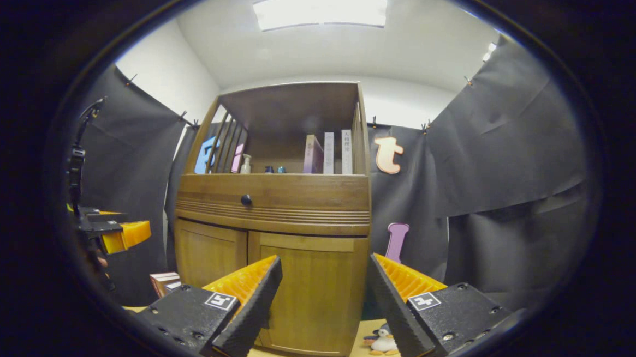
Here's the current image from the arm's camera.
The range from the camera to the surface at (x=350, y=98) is 63.1 cm.
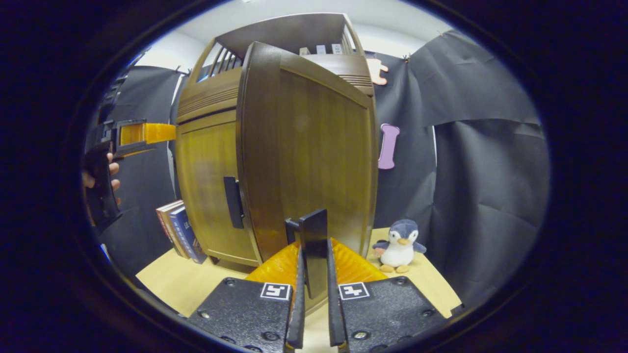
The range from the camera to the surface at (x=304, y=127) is 16.8 cm.
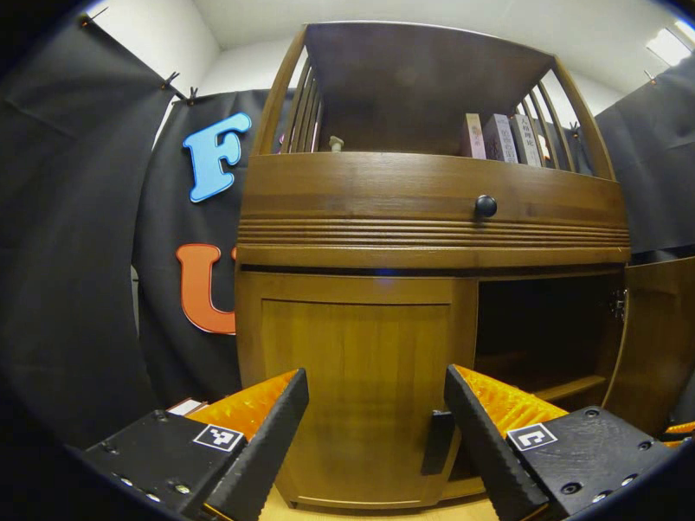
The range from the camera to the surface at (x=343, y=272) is 27.9 cm.
